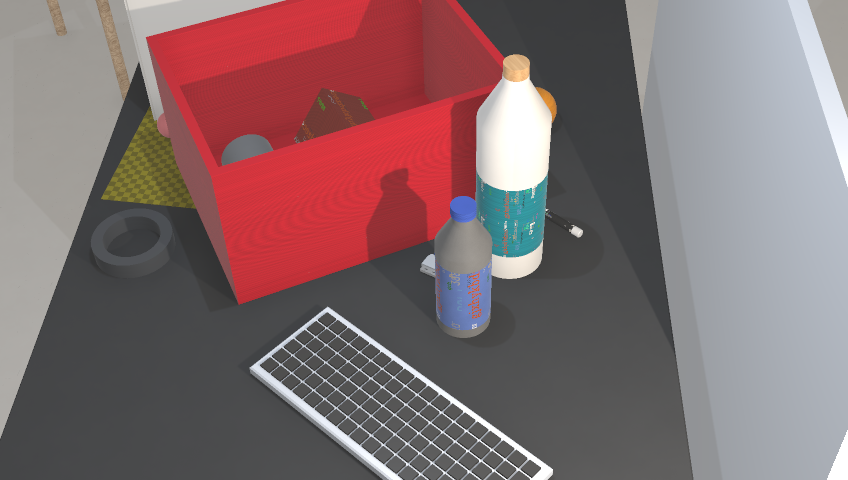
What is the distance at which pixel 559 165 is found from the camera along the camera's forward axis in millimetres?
1605

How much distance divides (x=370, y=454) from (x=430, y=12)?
65.3 centimetres

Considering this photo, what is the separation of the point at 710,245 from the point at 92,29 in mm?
2135

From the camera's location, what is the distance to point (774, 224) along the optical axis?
1.211 meters

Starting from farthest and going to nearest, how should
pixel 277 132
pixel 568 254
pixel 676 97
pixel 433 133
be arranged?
pixel 676 97 → pixel 277 132 → pixel 568 254 → pixel 433 133

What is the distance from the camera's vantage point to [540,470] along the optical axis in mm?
1235

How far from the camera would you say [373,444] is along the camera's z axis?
1261mm

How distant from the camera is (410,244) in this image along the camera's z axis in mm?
1495

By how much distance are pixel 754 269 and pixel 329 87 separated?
0.671m

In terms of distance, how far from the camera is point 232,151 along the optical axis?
1505 millimetres

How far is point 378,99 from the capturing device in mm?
1692

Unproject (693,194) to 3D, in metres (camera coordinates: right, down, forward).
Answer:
(0.400, -0.068, 1.672)

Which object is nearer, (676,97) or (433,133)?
(433,133)

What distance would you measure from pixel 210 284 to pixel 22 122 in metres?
1.606

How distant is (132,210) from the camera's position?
1.527m

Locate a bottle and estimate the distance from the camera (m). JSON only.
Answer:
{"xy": [513, 170], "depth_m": 1.319}

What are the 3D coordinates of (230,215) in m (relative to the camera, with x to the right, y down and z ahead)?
(-0.228, -0.029, 1.328)

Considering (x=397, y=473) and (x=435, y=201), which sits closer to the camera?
(x=397, y=473)
